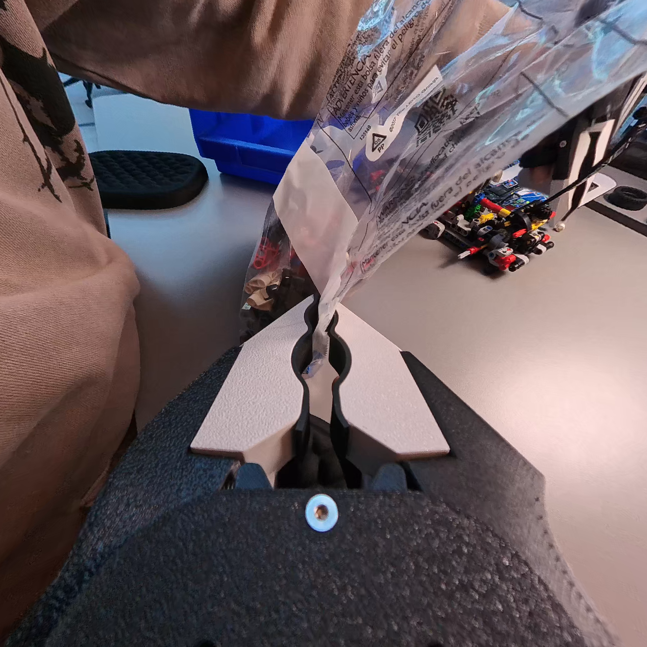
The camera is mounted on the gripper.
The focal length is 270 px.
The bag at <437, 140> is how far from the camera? Roughly 8.1 cm from the viewpoint.
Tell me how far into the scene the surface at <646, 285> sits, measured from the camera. Around 28.5 cm.
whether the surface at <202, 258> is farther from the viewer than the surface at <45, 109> yep
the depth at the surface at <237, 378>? Close to 8.3 cm.
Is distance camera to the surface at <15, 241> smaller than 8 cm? nope
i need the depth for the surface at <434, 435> I'd say 6.7 cm.
